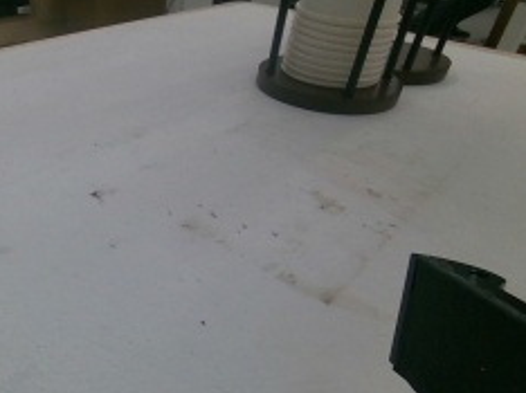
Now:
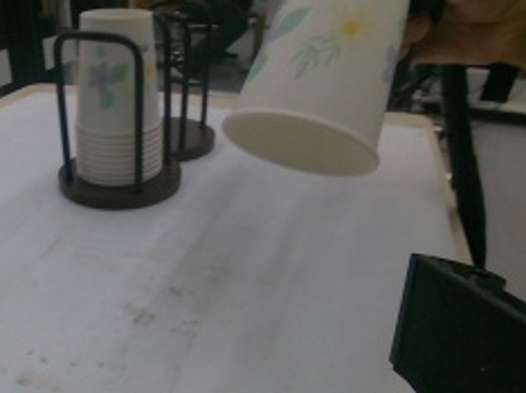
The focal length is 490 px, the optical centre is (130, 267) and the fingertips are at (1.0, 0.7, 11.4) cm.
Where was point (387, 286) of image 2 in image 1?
out of view
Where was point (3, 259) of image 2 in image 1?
[186, 126]
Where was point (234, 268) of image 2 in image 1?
[451, 189]
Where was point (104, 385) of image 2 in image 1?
[276, 252]
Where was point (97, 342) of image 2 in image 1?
[274, 214]
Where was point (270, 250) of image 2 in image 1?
[502, 182]
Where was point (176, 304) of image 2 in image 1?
[372, 204]
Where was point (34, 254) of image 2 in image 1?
[220, 129]
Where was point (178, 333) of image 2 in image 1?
[370, 230]
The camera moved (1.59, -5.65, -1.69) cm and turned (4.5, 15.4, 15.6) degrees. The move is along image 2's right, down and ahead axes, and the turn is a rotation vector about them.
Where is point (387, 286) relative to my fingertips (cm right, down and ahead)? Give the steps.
Match in image 1: out of view, so can't triangulate
Depth: about 30.1 cm
Right of the camera = (x - centre x) * depth / focal length = (387 - 130) * 30.1 / 490 = 15.8 cm
Down from the camera = (y - centre y) * depth / focal length = (286 - 267) * 30.1 / 490 = 1.2 cm
Offset = (right, down, depth) - fingertips = (15.8, 1.2, 30.1) - (1.0, 0.7, 11.4) = (14.8, 0.5, 18.7) cm
Is that point where the fingertips would close? no
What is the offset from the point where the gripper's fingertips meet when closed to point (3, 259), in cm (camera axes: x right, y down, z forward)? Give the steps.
Match in image 1: (186, 126)
Lens distortion: small
With the camera's turn undone = (186, 126) rotated by (-4.5, -15.4, -15.6) degrees = (20, 173)
Parallax in y = 173 - 259 = -86 px
Pixels from centre = 173 - 267 = -94 px
Depth = (focal length * move down - pixels from centre * move ahead) / parallax = (490 * (-5.65) - (-94) * (-1.69)) / (-86) = (-2768.5 - 158.86) / (-86) = -2927.36 / (-86) = 34.0 cm
Right of the camera = (x - centre x) * depth / focal length = (3 - 130) * 34.0 / 490 = -8.8 cm
Down from the camera = (y - centre y) * depth / focal length = (259 - 267) * 34.0 / 490 = -0.6 cm
Offset = (right, down, depth) - fingertips = (-8.8, -0.6, 34.0) - (1.0, 0.7, 11.4) = (-9.8, -1.3, 22.6) cm
Is that point where the fingertips would close? no
